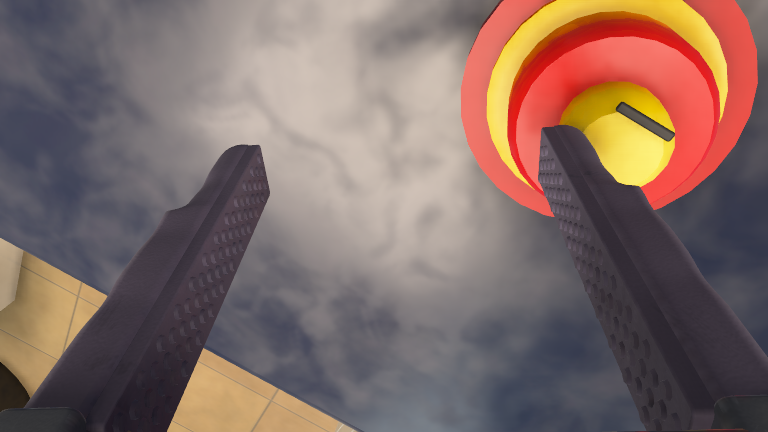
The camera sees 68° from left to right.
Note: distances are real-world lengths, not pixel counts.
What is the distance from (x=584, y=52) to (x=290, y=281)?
0.183m

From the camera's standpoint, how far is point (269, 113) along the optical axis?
0.248 m

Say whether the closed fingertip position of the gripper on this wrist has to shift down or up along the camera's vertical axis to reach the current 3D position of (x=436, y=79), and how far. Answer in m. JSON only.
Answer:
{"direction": "up", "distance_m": 0.038}

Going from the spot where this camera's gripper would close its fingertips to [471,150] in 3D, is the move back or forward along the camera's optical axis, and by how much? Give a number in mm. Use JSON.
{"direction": "forward", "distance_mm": 56}

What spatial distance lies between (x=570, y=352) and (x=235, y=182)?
0.649ft

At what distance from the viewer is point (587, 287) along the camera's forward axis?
11.9 cm

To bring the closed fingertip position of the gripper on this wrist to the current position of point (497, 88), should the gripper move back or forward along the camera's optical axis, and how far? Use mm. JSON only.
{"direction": "forward", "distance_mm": 37}

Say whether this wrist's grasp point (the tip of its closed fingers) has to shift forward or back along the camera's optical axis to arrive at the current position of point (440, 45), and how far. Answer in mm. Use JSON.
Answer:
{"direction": "forward", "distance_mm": 51}

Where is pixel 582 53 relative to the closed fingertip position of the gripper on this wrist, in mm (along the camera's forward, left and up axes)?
(1, -54, 32)

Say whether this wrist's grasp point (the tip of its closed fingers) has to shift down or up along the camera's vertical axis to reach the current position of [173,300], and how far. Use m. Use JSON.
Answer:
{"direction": "down", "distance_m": 0.032}

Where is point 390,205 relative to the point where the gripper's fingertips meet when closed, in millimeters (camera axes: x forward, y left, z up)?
(90, 2, -11)

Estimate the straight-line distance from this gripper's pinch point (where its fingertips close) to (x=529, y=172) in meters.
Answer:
0.049

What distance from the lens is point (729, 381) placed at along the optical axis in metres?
0.077

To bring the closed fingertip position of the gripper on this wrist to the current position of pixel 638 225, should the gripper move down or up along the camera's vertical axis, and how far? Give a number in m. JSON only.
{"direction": "down", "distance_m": 0.018}

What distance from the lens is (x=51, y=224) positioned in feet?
1.009

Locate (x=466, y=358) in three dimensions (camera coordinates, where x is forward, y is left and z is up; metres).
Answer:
(0.291, -0.042, -0.073)

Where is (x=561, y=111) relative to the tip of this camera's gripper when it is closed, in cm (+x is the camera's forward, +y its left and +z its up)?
(1.0, -5.1, 1.7)

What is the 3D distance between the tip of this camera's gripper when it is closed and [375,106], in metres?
0.075

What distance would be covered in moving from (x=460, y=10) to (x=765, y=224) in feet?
0.484

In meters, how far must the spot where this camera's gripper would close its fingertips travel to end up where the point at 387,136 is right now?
0.076
